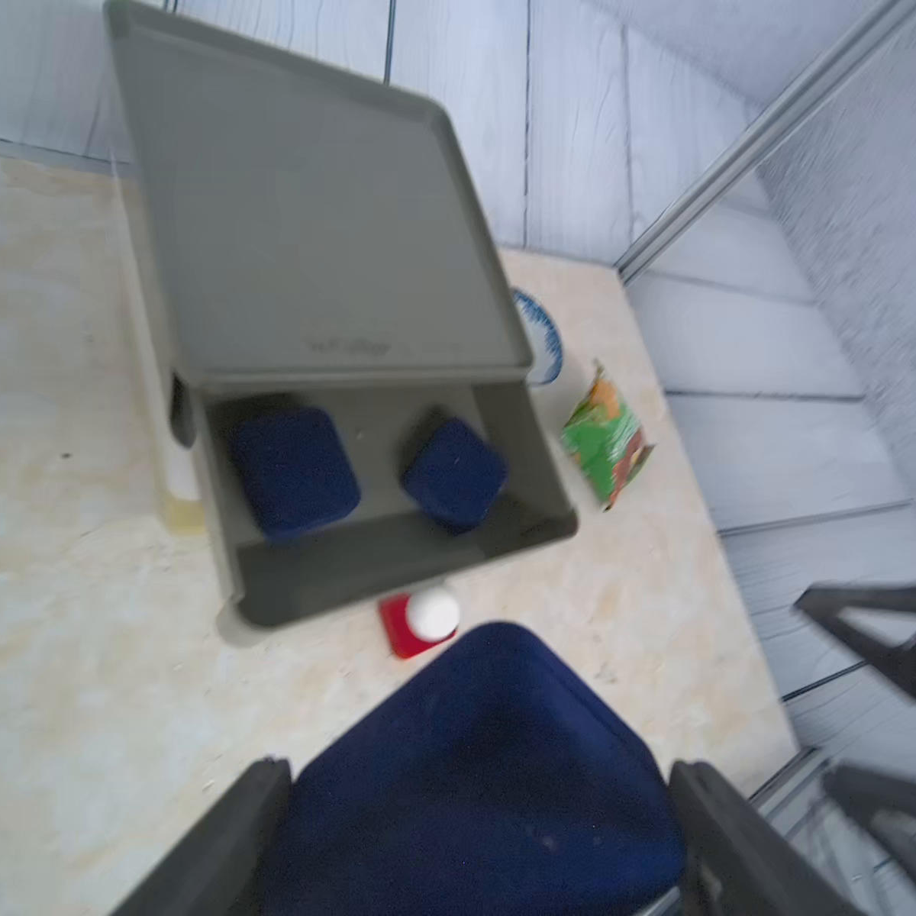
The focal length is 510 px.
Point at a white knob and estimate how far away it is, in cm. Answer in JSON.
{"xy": [433, 612], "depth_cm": 26.6}
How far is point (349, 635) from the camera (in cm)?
42.1
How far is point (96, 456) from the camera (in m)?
0.369
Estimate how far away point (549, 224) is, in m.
0.729
